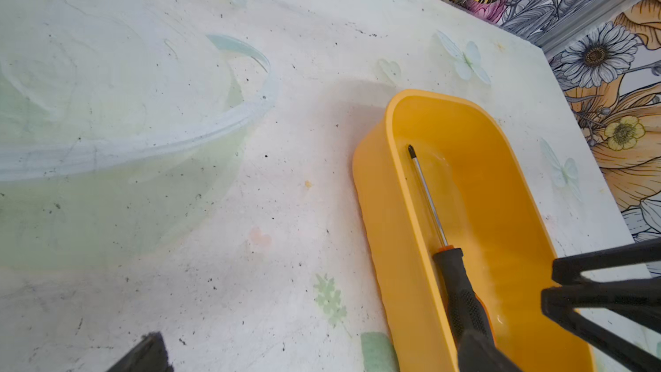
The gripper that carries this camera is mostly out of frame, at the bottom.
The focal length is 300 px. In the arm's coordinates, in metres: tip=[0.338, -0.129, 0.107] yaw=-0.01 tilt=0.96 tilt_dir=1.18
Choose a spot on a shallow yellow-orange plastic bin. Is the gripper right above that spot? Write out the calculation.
Shallow yellow-orange plastic bin: at (488, 211)
Going straight down, the gripper lands at: (239, 336)
Gap right in the image ≈ 0.240 m
Gap up in the image ≈ 0.102 m
Image right, in the arm's axes = (cos(yaw), sin(yaw)) = (cos(-0.01), sin(-0.01)) = (1.000, -0.010)
Image up, in the arm's axes = (-sin(yaw), cos(yaw)) = (0.010, 1.000)
Move = gap right × image right + gap up × image up = 0.240 × (1.000, -0.010) + 0.102 × (0.010, 1.000) = (0.241, 0.100) m
Target = tip + move = (0.338, -0.129) + (0.241, 0.100) = (0.579, -0.029) m
Length of the move = √(0.241² + 0.100²) = 0.261 m
Lined up (within 0.02 m)? 0.261 ≥ 0.02, so no
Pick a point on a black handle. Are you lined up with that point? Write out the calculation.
Black handle: at (467, 316)
Going straight down, the gripper lands at: (239, 336)
Gap right in the image ≈ 0.183 m
Gap up in the image ≈ 0.010 m
Image right, in the arm's axes = (cos(yaw), sin(yaw)) = (cos(-0.01), sin(-0.01)) = (1.000, -0.010)
Image up, in the arm's axes = (-sin(yaw), cos(yaw)) = (0.010, 1.000)
Move = gap right × image right + gap up × image up = 0.183 × (1.000, -0.010) + 0.010 × (0.010, 1.000) = (0.183, 0.008) m
Target = tip + move = (0.338, -0.129) + (0.183, 0.008) = (0.521, -0.121) m
Length of the move = √(0.183² + 0.008²) = 0.183 m
Lined up (within 0.02 m)? 0.183 ≥ 0.02, so no
